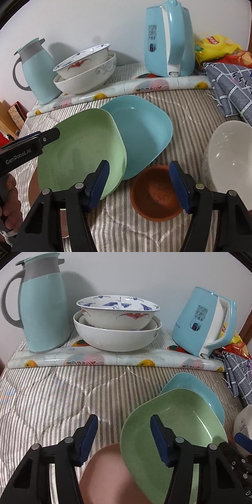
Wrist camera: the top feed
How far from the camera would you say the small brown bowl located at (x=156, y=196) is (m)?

0.136m

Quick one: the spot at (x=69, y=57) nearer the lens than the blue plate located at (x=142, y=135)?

No

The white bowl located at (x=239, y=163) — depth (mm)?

125mm

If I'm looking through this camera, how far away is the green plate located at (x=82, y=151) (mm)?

179mm

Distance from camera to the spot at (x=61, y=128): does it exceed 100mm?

Yes

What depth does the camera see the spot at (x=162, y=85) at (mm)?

245mm

